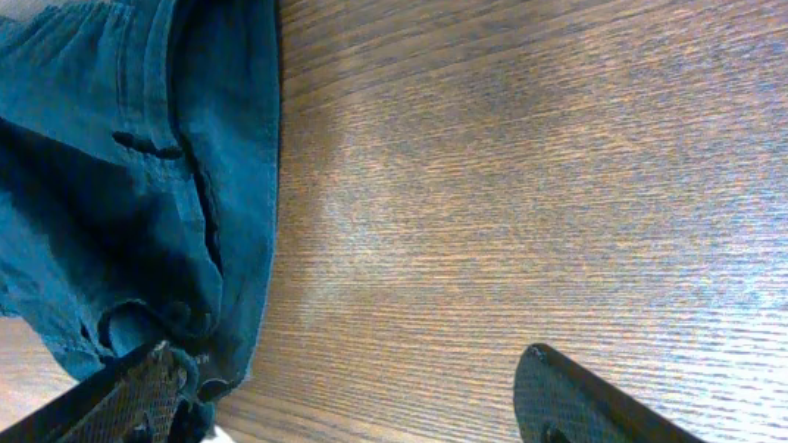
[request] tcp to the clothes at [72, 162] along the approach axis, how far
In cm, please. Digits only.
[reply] 19
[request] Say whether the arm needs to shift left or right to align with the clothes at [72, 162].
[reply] left
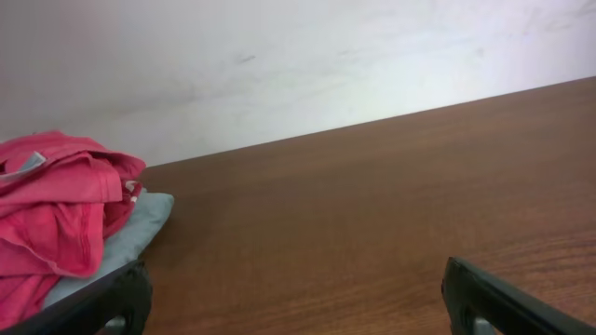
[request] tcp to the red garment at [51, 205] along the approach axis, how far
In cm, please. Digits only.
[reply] 17
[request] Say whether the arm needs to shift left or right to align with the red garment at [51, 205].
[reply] left
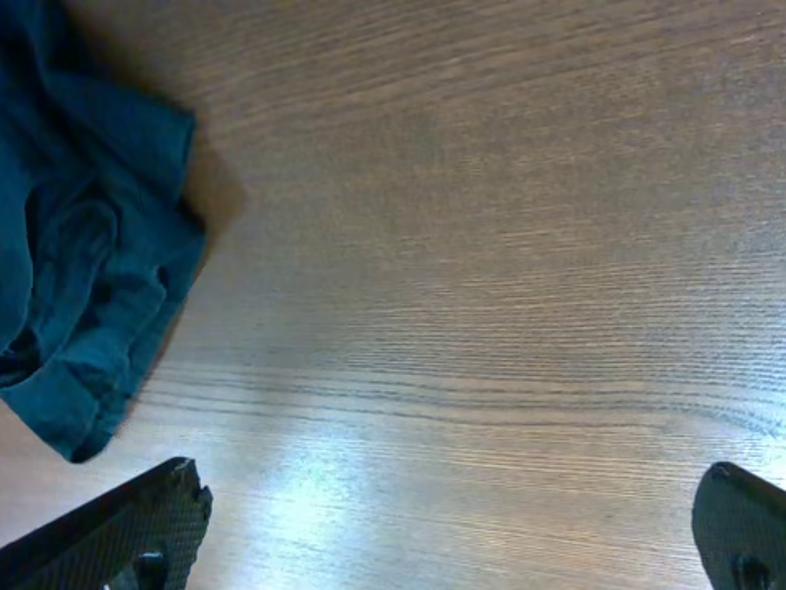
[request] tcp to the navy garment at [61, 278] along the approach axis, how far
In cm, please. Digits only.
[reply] 24
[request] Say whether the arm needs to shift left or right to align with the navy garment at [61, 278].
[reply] left
